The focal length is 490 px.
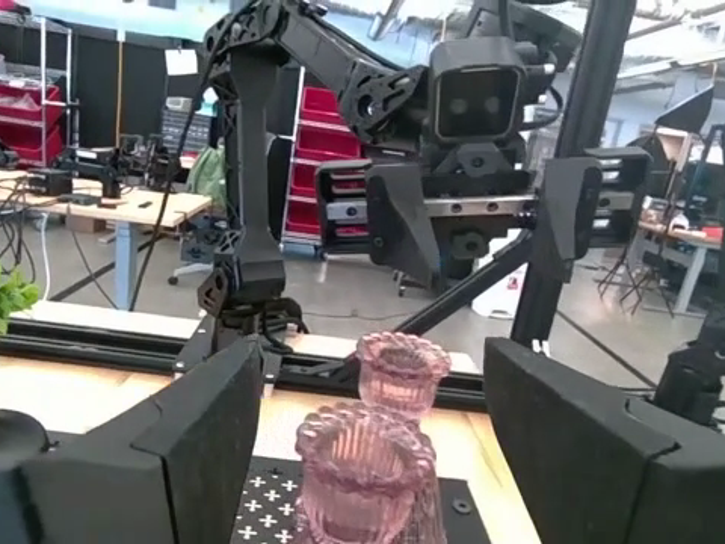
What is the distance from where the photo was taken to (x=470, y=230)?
0.293m

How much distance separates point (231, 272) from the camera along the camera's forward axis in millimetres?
551

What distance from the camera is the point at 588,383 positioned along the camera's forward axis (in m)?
0.082

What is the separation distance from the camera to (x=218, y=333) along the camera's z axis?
1.920ft

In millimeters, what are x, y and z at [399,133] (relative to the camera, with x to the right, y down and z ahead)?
(28, -107, 383)

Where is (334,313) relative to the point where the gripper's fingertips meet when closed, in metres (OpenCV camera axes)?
(-0.196, 0.257, 3.152)

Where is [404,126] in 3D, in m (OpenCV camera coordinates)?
(0.031, -0.111, 0.378)

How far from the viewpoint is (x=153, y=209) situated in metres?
1.907

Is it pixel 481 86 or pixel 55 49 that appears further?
pixel 55 49

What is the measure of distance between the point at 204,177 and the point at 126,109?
182.4cm

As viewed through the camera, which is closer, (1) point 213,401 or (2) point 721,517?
(2) point 721,517

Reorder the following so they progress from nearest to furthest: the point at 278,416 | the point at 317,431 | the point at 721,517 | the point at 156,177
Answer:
the point at 721,517, the point at 317,431, the point at 278,416, the point at 156,177

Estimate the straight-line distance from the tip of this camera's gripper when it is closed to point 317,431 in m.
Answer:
0.038

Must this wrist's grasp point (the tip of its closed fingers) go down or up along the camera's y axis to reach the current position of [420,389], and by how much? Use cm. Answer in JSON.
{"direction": "down", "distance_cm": 2.5}

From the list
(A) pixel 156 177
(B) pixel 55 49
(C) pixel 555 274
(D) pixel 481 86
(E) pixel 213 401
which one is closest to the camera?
(E) pixel 213 401

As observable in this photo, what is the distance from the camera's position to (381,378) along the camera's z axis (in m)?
0.188

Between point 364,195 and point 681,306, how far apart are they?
487.5 centimetres

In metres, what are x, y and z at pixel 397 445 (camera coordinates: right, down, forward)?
(0.010, 0.048, 0.137)

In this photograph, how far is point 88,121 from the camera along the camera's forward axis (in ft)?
14.088

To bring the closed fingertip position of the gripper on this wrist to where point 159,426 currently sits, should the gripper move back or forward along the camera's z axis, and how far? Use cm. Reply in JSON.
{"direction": "back", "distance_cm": 4.6}

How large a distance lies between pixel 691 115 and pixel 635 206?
4.764 m

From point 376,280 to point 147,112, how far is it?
103.72 inches

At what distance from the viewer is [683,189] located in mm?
4256

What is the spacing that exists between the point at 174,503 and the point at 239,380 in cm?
2.7

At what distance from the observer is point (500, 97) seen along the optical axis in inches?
10.45

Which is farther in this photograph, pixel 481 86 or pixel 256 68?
pixel 256 68

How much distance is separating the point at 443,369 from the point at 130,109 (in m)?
4.941
